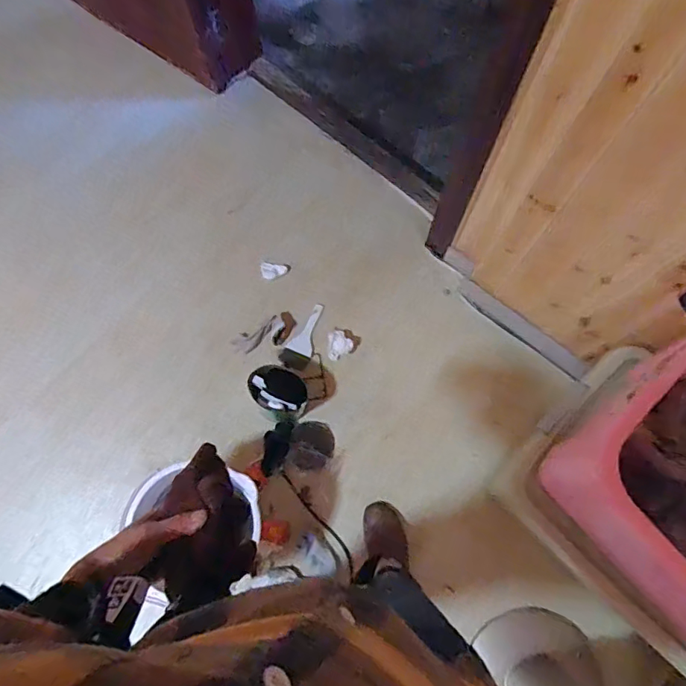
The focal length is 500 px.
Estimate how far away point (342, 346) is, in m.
1.336
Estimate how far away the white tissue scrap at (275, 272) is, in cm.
139.5
